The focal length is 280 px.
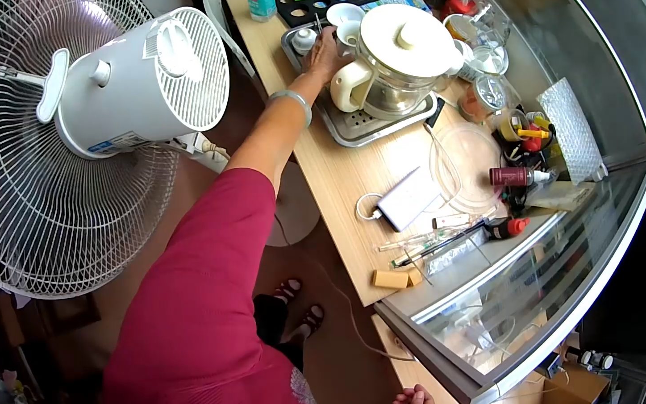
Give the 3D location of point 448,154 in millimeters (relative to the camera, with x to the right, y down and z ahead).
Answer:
(266, -99, 529)

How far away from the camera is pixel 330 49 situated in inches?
16.17

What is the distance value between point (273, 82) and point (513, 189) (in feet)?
1.907

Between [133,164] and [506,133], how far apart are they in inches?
27.88

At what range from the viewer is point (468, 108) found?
1.742ft

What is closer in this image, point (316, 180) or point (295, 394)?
point (295, 394)

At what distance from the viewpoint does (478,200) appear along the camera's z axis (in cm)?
52.4

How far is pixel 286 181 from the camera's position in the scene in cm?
121.8

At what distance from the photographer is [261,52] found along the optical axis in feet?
1.786

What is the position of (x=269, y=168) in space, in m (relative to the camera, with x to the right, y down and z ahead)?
(-0.053, -0.033, 0.268)

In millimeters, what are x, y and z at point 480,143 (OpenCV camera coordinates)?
(358, -131, 541)

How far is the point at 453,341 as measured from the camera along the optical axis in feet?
1.694

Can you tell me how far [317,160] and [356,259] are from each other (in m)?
0.201

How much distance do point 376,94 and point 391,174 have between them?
0.516 feet

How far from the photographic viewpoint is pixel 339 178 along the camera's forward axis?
518 mm

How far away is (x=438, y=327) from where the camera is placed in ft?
1.422

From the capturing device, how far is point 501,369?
0.518 feet

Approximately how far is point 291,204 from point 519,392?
114.6cm

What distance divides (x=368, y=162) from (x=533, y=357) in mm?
603
